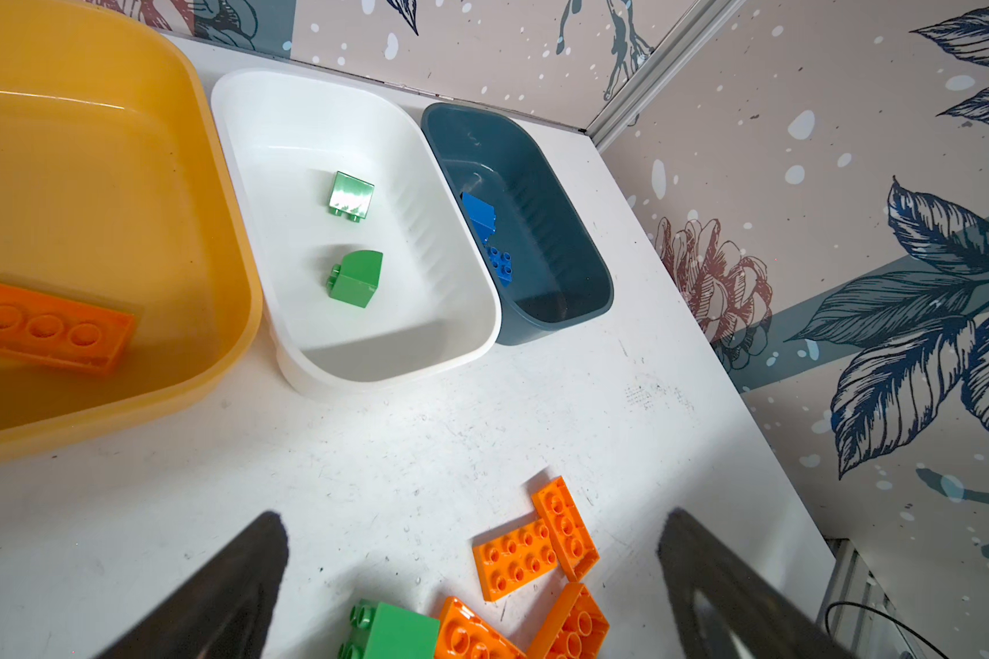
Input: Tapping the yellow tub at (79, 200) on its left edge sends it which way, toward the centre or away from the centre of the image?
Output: toward the centre
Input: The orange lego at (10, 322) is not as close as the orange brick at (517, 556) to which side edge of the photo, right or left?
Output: right
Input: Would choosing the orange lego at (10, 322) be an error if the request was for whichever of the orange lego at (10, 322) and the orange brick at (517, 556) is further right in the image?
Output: yes
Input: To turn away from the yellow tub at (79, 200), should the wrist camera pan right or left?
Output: right
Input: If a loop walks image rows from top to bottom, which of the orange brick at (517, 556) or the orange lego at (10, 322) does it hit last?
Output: the orange brick
